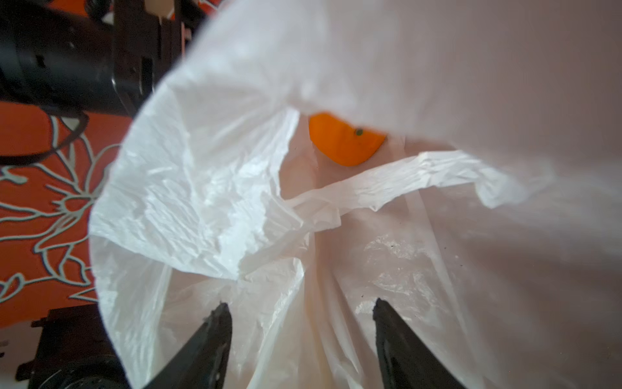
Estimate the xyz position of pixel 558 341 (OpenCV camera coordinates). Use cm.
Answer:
(13.4, 7.6, 11.5)

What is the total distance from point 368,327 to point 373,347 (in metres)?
0.012

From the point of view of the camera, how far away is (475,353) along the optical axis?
131 mm

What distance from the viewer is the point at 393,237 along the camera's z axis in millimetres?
181

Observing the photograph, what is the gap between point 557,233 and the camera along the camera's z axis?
12.7 centimetres

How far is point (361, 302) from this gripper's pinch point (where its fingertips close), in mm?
105

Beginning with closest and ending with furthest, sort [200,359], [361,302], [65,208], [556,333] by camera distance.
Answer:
[200,359], [556,333], [361,302], [65,208]

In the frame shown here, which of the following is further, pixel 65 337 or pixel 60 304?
pixel 60 304

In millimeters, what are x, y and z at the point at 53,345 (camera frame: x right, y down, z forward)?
(-252, 148, 219)

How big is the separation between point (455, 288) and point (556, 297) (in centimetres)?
4.6

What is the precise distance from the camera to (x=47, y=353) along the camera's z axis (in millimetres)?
210

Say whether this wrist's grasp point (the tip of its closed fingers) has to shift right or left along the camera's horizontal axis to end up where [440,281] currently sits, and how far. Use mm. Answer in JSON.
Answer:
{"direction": "right", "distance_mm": 97}

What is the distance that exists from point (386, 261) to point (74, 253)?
0.610 m

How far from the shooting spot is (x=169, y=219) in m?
0.097

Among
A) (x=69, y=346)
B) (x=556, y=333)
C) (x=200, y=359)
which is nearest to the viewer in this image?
(x=200, y=359)

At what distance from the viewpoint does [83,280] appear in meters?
0.473

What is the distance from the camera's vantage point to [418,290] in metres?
0.159

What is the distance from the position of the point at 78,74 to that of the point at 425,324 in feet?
0.880

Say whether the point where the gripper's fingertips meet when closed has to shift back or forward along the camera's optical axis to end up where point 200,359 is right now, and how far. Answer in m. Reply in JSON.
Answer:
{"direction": "back", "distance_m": 0.029}

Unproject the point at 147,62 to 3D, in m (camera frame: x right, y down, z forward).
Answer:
(-0.091, -0.068, 0.126)

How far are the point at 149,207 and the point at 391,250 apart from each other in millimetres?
168

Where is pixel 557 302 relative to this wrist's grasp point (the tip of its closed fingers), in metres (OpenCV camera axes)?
(0.140, 0.008, 0.025)

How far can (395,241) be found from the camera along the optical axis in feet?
0.588

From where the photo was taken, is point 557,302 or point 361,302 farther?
point 361,302

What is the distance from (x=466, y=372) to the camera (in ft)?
0.427

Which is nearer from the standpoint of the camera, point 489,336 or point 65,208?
point 489,336

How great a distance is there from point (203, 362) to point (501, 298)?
165 millimetres
